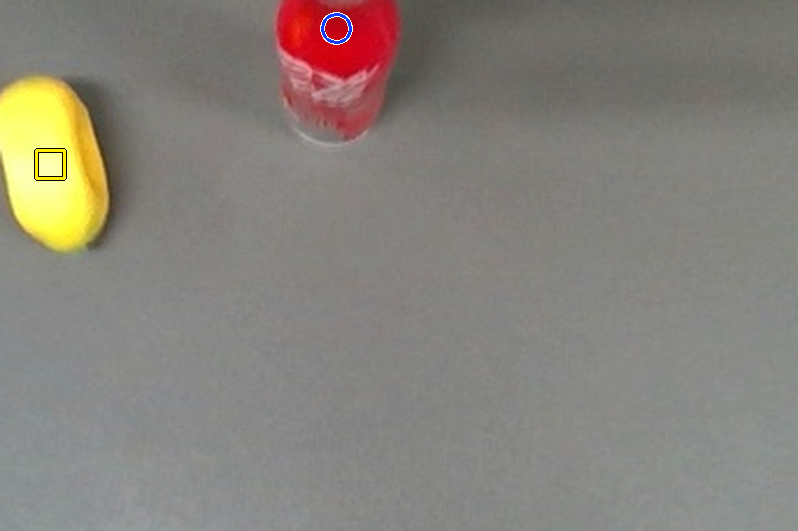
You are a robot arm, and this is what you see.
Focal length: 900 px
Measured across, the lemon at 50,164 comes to 4.9 centimeters.
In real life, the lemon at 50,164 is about 8.3 centimeters long.
